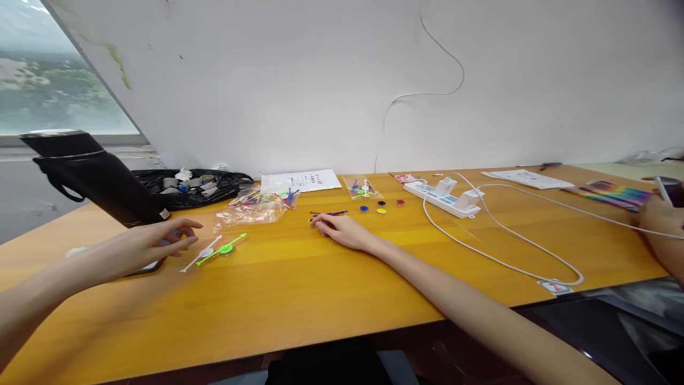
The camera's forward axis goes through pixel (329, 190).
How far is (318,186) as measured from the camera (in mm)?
604

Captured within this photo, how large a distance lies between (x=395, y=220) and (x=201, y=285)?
42.3 centimetres

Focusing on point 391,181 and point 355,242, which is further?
point 391,181

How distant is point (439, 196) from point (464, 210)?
88 millimetres

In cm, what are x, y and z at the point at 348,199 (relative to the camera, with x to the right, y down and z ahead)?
(5.8, 3.8, 52.3)

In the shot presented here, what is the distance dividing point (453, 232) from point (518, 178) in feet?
2.055

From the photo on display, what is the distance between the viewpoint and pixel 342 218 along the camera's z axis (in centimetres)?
35.5

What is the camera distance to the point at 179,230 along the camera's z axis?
1.033 feet

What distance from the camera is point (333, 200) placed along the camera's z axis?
1.710 feet

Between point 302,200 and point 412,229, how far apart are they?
0.316 m

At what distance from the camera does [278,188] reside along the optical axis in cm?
58.0

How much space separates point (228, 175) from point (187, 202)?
0.168m

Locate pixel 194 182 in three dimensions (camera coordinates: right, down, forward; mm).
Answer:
(-458, -36, 570)

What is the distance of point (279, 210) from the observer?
44.9 centimetres

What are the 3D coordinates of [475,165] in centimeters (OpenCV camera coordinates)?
(66.0, -15.1, 76.7)

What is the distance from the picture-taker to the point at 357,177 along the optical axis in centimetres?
62.6

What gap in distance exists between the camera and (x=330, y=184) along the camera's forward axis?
0.615m

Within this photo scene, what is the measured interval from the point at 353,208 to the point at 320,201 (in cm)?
10.5

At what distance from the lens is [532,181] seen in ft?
2.161
